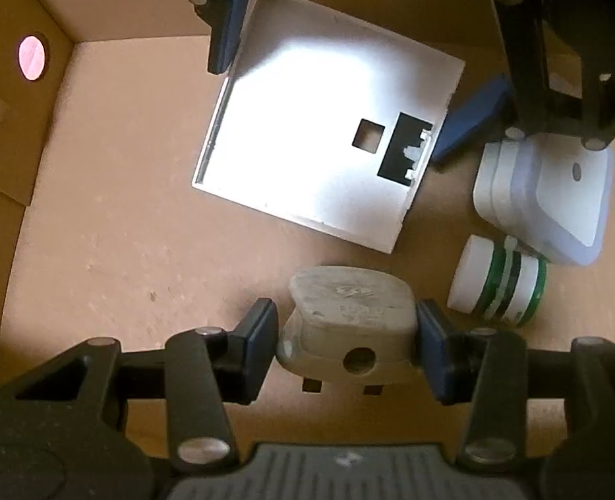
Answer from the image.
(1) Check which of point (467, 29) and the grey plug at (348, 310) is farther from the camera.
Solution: Point (467, 29)
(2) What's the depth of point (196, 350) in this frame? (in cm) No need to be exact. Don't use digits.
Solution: Ten centimetres
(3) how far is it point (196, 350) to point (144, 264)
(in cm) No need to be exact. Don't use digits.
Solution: Fourteen centimetres
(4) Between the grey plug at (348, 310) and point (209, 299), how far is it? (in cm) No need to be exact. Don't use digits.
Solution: Nine centimetres
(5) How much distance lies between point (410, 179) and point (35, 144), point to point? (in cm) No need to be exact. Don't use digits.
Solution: Twenty centimetres
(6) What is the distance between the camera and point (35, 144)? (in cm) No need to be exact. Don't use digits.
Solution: Twenty-four centimetres
